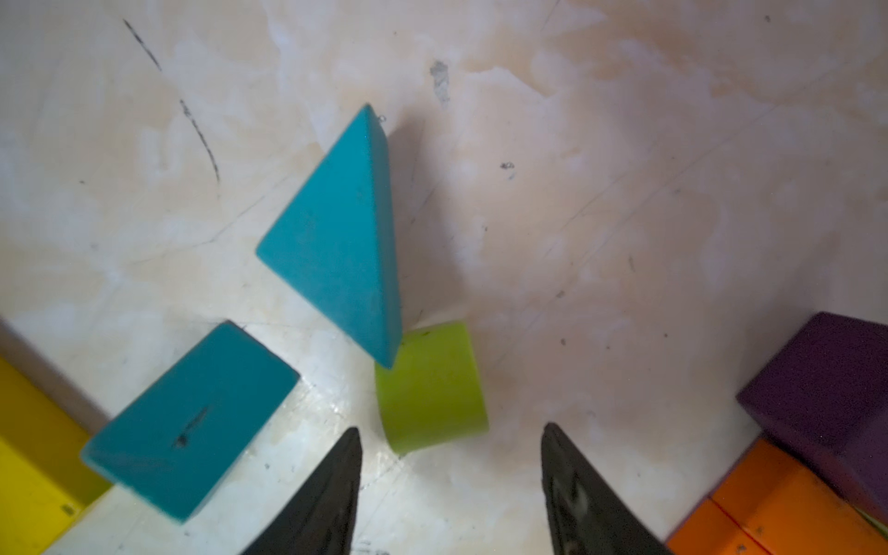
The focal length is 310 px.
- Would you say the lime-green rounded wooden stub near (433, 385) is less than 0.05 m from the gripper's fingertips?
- yes
